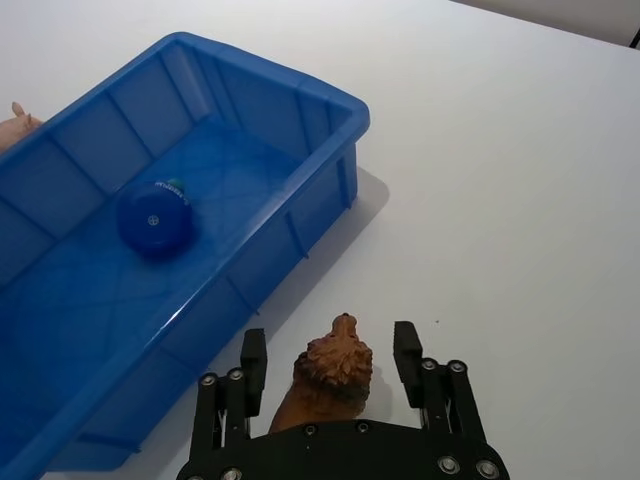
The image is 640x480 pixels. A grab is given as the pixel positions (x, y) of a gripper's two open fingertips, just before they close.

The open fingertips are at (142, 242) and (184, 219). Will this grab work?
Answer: No

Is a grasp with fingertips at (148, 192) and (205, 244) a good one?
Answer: Yes

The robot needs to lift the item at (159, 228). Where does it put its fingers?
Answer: [[103, 235], [221, 205]]

